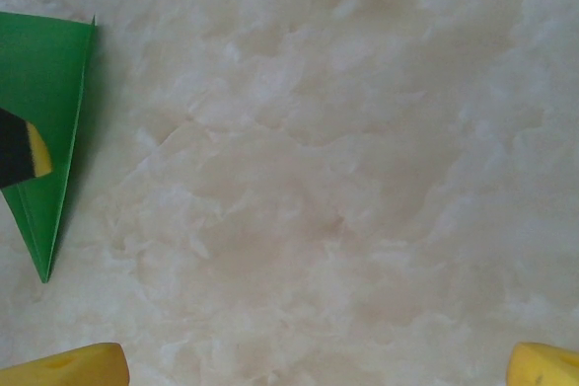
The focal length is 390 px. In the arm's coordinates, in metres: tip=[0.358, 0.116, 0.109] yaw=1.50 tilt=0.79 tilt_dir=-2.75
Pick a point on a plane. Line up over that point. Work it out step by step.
Plane: at (44, 94)
Where the gripper would land: (402, 337)
Gap right in the picture ≈ -0.257 m
Gap up in the picture ≈ 0.174 m
Picture right, in the arm's axes = (cos(yaw), sin(yaw)) = (cos(1.50), sin(1.50)) = (0.071, 0.997)
Picture up, in the arm's axes = (-sin(yaw), cos(yaw)) = (-0.997, 0.071)
Move = gap right · picture right + gap up · picture up = -0.257 · (0.071, 0.997) + 0.174 · (-0.997, 0.071) = (-0.192, -0.244) m
Target = tip + move = (0.358, 0.116) + (-0.192, -0.244) = (0.166, -0.128) m
Distance to move = √((-0.192)² + (-0.244)²) = 0.310 m
Lined up to begin with (within 0.02 m)? 0.310 ≥ 0.02, so no
